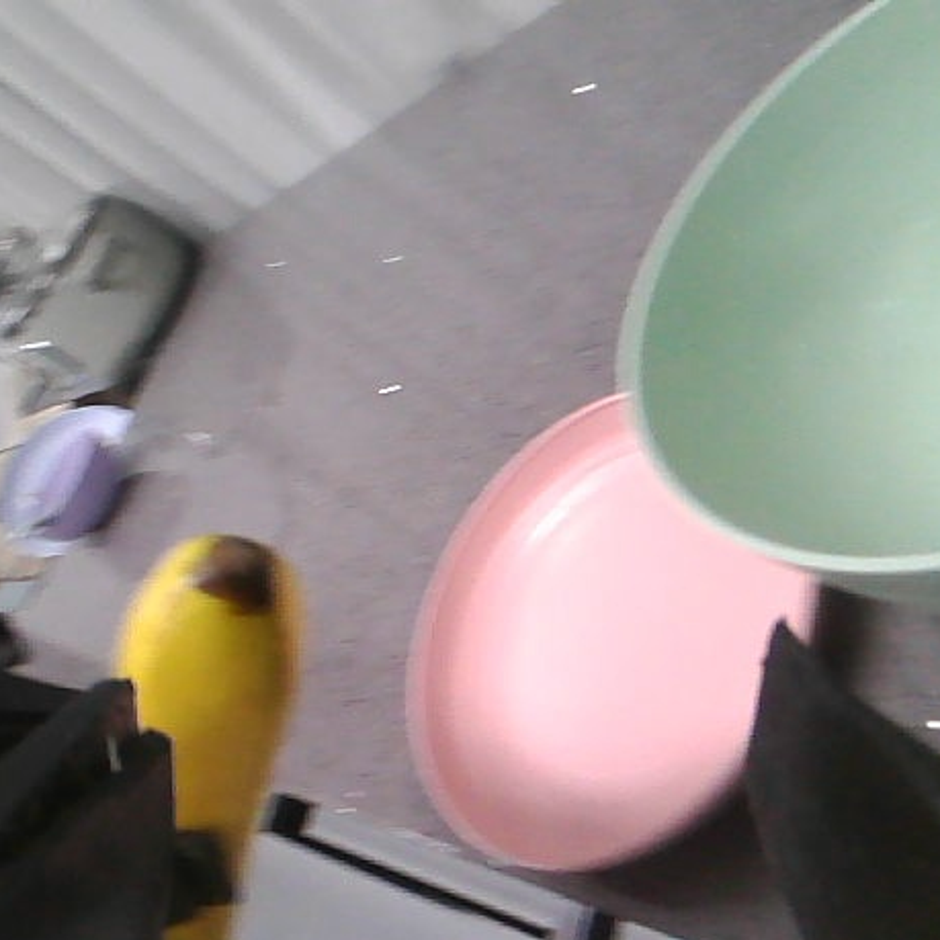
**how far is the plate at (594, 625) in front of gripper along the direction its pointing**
about 258 millimetres

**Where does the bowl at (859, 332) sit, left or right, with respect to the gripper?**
right

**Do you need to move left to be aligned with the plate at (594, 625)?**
no

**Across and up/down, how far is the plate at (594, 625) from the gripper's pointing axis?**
60 millimetres to the right / 130 millimetres down

